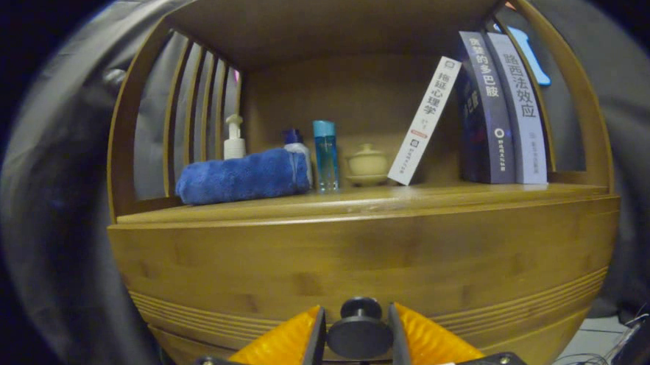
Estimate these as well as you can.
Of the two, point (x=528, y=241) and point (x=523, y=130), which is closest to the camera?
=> point (x=528, y=241)
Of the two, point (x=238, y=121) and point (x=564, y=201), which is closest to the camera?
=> point (x=564, y=201)
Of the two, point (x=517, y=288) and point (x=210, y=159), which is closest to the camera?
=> point (x=517, y=288)
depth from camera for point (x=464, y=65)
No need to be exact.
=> around 29 cm
